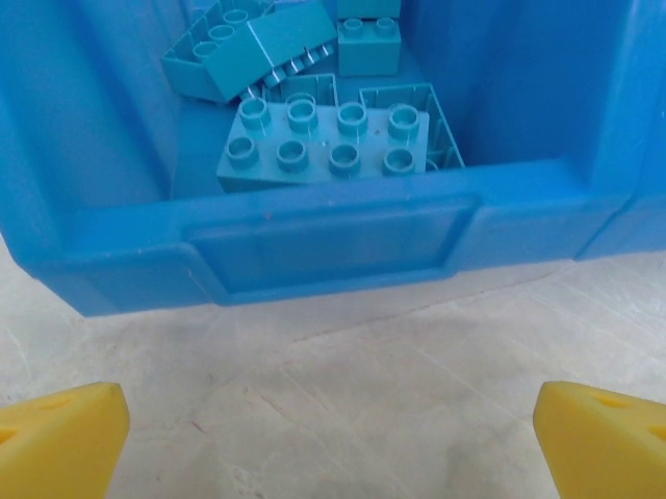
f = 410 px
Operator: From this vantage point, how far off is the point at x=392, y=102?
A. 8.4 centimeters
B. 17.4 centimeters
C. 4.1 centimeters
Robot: B
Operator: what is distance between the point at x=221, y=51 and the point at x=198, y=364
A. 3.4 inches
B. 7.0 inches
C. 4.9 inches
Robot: C
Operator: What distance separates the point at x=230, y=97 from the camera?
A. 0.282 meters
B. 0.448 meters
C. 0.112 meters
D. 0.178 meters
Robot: D
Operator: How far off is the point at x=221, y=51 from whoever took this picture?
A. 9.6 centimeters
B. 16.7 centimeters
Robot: B
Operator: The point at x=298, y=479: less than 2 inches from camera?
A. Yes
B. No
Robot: B
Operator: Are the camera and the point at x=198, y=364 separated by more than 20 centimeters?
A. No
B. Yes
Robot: A
